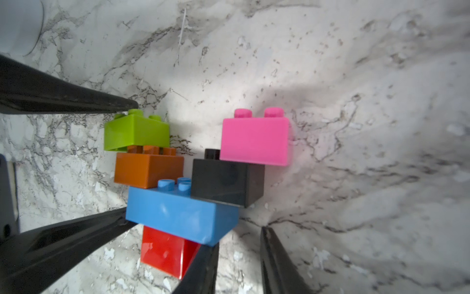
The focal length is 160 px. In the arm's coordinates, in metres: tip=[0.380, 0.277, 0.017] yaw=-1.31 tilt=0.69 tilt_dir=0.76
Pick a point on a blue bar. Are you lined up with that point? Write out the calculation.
Blue bar: at (178, 216)
Going straight down, the gripper lands at: (243, 233)
Offset right in the picture: about -0.024 m
Offset up in the picture: about 0.015 m
Picture right, in the arm's axes = (cos(yaw), sin(yaw)) = (cos(-1.31), sin(-1.31)) = (0.258, -0.966)
Picture up, in the arm's axes = (-sin(yaw), cos(yaw)) = (0.966, 0.258)
Move = offset right * picture right + offset up * picture up = -0.024 * (0.258, -0.966) + 0.015 * (0.966, 0.258) = (0.008, 0.027) m
Goal = tip + move = (0.380, 0.277) + (0.008, 0.027) = (0.388, 0.304) m
Length of the move = sqrt(0.008^2 + 0.027^2) = 0.028 m
Lined up (within 0.02 m)? 0.028 >= 0.02, so no
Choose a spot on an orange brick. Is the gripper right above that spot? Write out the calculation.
Orange brick: at (145, 168)
Going straight down, the gripper lands at: (243, 233)
Offset right in the picture: about -0.052 m
Offset up in the picture: about 0.038 m
Picture right, in the arm's axes = (cos(yaw), sin(yaw)) = (cos(-1.31), sin(-1.31)) = (0.258, -0.966)
Picture up, in the arm's axes = (-sin(yaw), cos(yaw)) = (0.966, 0.258)
Move = offset right * picture right + offset up * picture up = -0.052 * (0.258, -0.966) + 0.038 * (0.966, 0.258) = (0.023, 0.060) m
Goal = tip + move = (0.380, 0.277) + (0.023, 0.060) = (0.403, 0.337) m
Length of the move = sqrt(0.023^2 + 0.060^2) = 0.064 m
Lined up (within 0.02 m)? 0.064 >= 0.02, so no
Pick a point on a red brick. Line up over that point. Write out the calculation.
Red brick: at (165, 251)
Going straight down, the gripper lands at: (243, 233)
Offset right in the picture: about -0.039 m
Offset up in the picture: about -0.006 m
Picture right, in the arm's axes = (cos(yaw), sin(yaw)) = (cos(-1.31), sin(-1.31)) = (0.258, -0.966)
Picture up, in the arm's axes = (-sin(yaw), cos(yaw)) = (0.966, 0.258)
Move = offset right * picture right + offset up * picture up = -0.039 * (0.258, -0.966) + (-0.006) * (0.966, 0.258) = (-0.016, 0.036) m
Goal = tip + move = (0.380, 0.277) + (-0.016, 0.036) = (0.364, 0.313) m
Length of the move = sqrt((-0.016)^2 + 0.036^2) = 0.039 m
Lined up before the move (within 0.02 m)? 0.039 >= 0.02, so no
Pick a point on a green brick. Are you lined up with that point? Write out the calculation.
Green brick: at (135, 132)
Going straight down, the gripper lands at: (243, 233)
Offset right in the picture: about -0.064 m
Offset up in the picture: about 0.059 m
Picture right, in the arm's axes = (cos(yaw), sin(yaw)) = (cos(-1.31), sin(-1.31)) = (0.258, -0.966)
Picture up, in the arm's axes = (-sin(yaw), cos(yaw)) = (0.966, 0.258)
Move = offset right * picture right + offset up * picture up = -0.064 * (0.258, -0.966) + 0.059 * (0.966, 0.258) = (0.040, 0.077) m
Goal = tip + move = (0.380, 0.277) + (0.040, 0.077) = (0.420, 0.354) m
Length of the move = sqrt(0.040^2 + 0.077^2) = 0.087 m
Lined up (within 0.02 m)? 0.087 >= 0.02, so no
